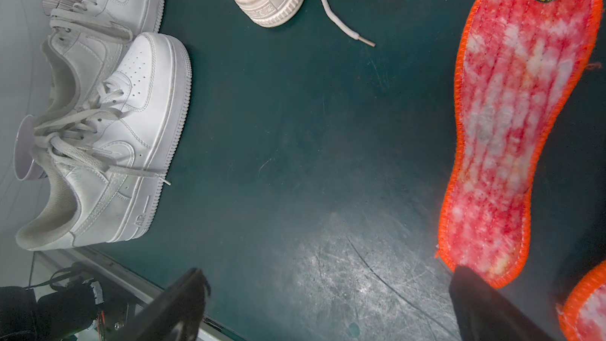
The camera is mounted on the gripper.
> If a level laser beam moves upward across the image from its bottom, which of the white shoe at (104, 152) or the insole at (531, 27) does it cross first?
The white shoe.
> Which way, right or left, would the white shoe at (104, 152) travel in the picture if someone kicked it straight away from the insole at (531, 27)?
Left.
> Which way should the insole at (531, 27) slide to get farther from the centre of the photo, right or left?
Right.
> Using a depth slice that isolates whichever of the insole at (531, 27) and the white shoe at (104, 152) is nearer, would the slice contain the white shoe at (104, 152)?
No.
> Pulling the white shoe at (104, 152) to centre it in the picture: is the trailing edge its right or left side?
Left.
